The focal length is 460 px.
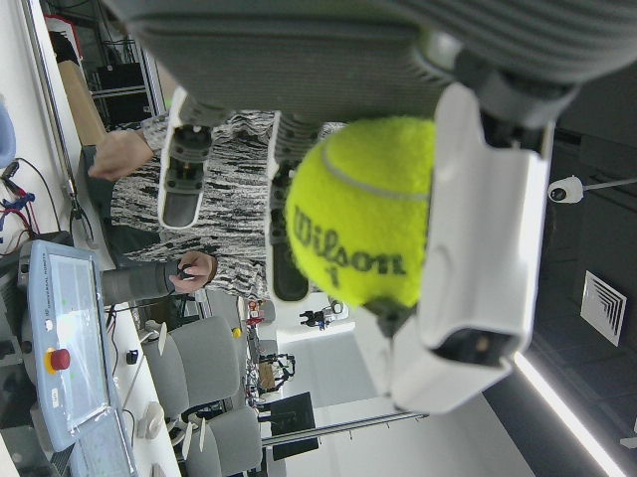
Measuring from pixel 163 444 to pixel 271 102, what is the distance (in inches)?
58.10

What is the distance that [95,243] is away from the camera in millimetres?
1130

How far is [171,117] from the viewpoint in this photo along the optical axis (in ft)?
0.556

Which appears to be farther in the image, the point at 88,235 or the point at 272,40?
the point at 88,235

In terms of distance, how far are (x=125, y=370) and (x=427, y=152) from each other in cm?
123.6

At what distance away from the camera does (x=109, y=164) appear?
1082 millimetres

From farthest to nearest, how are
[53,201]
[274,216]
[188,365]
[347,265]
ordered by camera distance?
[188,365], [53,201], [274,216], [347,265]

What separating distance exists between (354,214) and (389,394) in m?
0.041

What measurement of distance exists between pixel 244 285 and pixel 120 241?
34.3 centimetres

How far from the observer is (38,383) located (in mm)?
616

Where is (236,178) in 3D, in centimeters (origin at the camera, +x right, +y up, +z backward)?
(-21.7, 15.1, -119.3)

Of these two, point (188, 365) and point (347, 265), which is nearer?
point (347, 265)

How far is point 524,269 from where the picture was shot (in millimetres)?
77

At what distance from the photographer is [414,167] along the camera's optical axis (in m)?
0.107

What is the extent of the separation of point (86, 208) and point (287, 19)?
1200 mm

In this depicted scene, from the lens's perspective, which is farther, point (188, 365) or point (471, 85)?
point (188, 365)

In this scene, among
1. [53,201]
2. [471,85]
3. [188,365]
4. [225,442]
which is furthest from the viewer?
[225,442]

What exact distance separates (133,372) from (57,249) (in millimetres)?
587

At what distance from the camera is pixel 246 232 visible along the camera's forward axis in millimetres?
1214

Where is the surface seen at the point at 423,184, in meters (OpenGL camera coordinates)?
(0.024, 0.012, -0.107)

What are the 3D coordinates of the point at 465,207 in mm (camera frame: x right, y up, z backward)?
(24, 5, -77)

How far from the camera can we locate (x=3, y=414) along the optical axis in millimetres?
620

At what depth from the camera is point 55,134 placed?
41.16 inches
